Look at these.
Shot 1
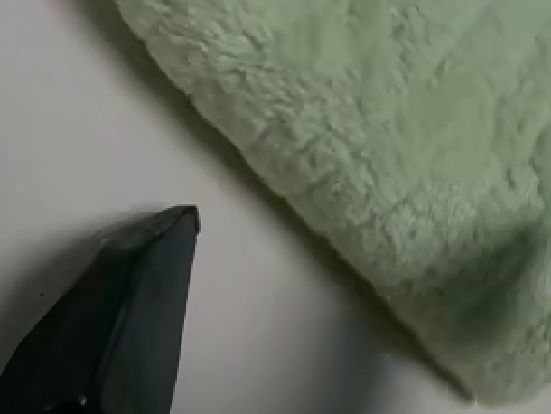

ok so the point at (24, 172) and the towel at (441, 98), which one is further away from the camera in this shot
towel at (441, 98)
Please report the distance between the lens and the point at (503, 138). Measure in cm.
15.1
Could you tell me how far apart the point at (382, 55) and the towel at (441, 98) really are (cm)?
1.6
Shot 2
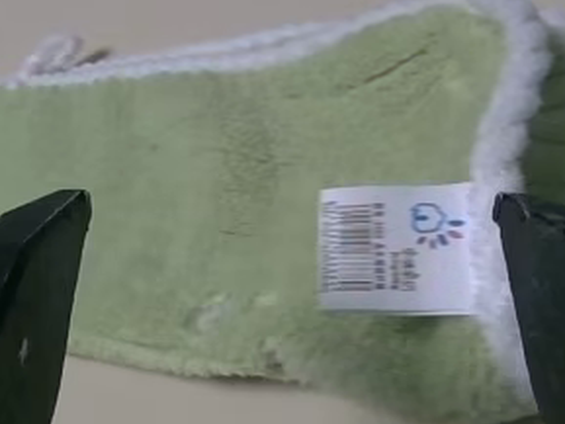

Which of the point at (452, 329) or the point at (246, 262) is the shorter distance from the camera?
point at (452, 329)
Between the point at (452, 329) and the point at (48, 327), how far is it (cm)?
8.7
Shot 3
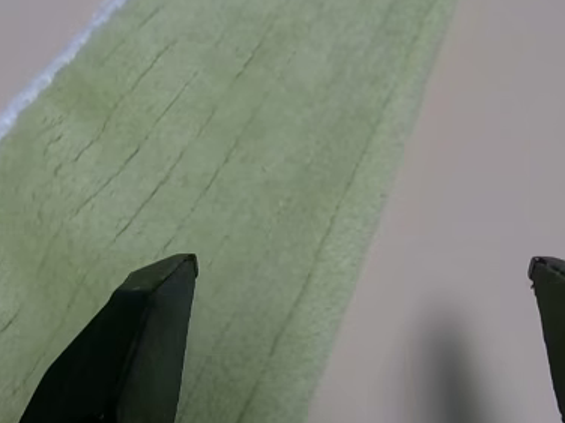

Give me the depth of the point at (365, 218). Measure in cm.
17.3
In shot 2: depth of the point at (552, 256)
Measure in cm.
10.7
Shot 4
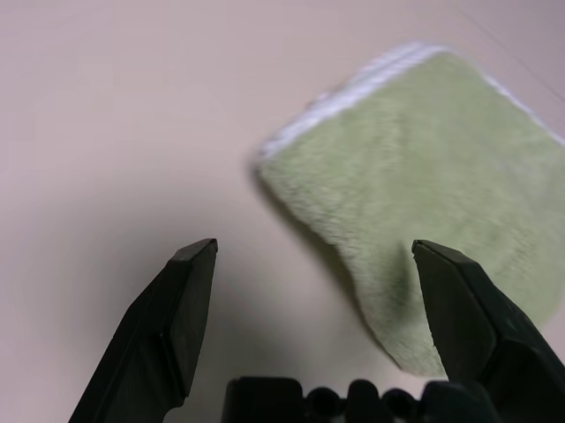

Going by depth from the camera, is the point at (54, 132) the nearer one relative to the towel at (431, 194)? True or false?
True.
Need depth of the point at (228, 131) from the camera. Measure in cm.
15.6
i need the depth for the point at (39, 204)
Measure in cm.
11.4
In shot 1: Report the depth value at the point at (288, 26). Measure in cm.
13.3
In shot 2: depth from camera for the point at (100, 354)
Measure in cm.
20.8
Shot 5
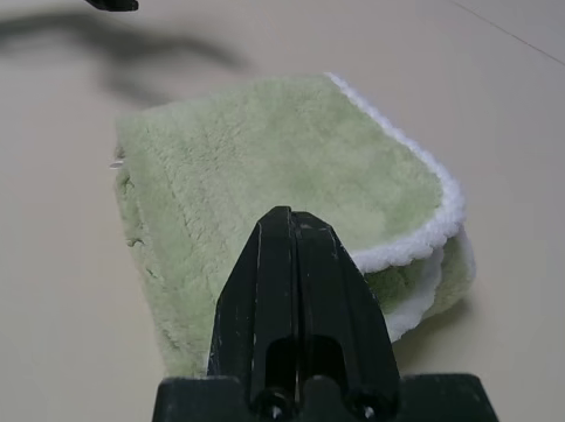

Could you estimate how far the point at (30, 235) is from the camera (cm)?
20.6
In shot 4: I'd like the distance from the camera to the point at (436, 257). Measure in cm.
10.3
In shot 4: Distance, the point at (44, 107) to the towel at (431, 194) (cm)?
16.9
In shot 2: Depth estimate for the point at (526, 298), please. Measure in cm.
11.6
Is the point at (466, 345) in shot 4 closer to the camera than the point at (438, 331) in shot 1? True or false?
True.
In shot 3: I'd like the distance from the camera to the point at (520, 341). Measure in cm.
15.6
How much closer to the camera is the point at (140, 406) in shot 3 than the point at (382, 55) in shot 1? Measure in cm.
5.8
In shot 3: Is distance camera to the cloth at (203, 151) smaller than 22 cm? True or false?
True.
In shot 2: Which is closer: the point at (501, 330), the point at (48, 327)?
point at (48, 327)
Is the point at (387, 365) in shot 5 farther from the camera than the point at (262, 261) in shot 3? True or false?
False.
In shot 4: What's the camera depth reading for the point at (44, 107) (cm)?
12.7
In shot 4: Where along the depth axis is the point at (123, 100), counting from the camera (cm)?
14.1
